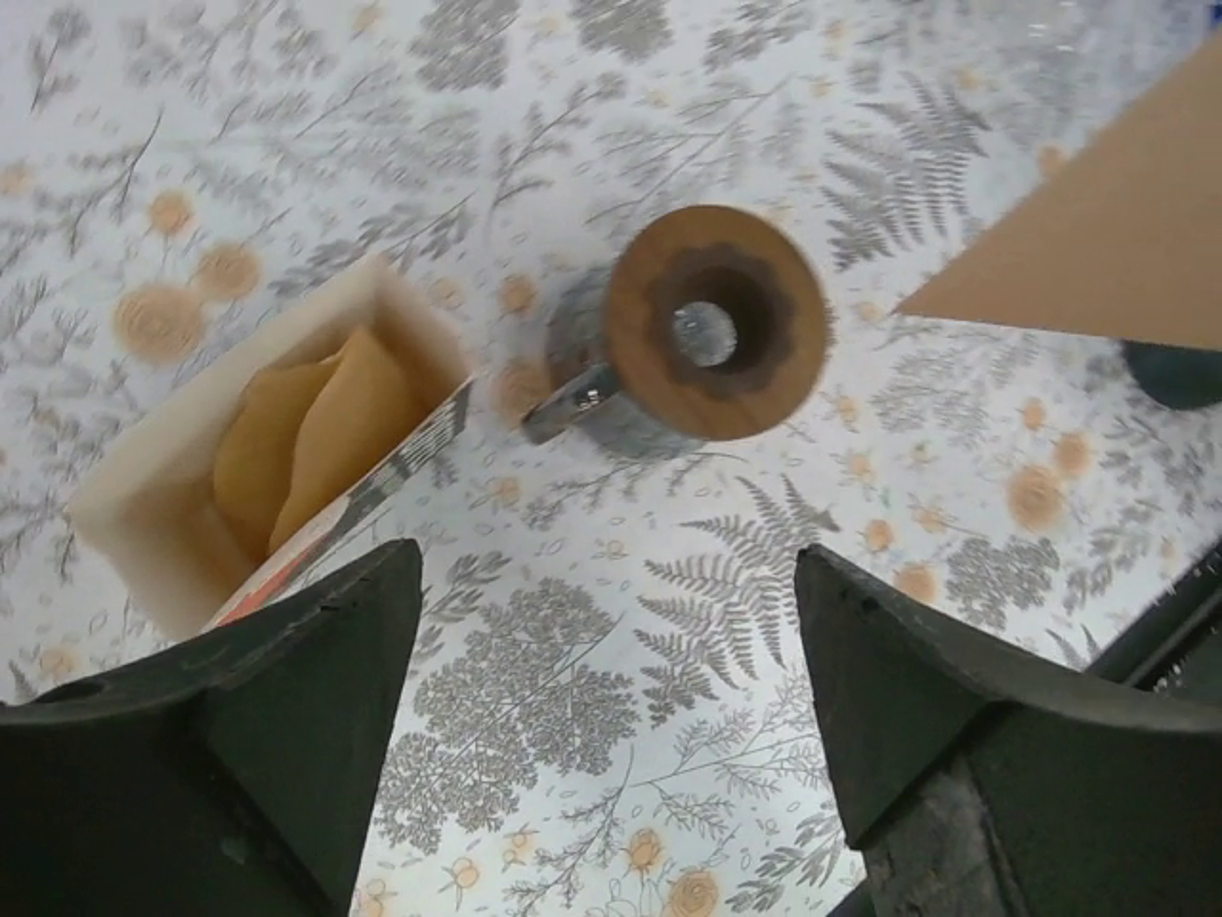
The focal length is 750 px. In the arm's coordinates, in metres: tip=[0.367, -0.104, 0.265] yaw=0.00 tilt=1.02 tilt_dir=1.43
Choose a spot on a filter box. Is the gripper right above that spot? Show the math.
Filter box: pixel (270, 469)
Going straight down, the gripper lands at: (499, 566)
Error right in the image ~ -0.100 m
Error up in the image ~ 0.037 m
Image right, in the arm's axes = (cos(yaw), sin(yaw)) = (cos(0.00), sin(0.00)) = (1.000, 0.000)
Image up, in the arm's axes = (-sin(yaw), cos(yaw)) = (0.000, 1.000)
Move = error right * image right + error up * image up = -0.100 * (1.000, 0.000) + 0.037 * (0.000, 1.000) = (-0.100, 0.037) m
Goal = tip + move = (0.367, -0.104) + (-0.100, 0.037) = (0.267, -0.067) m
Length of the move = sqrt((-0.100)**2 + 0.037**2) = 0.107 m
Lined up (within 0.02 m)? 0.107 >= 0.02, so no
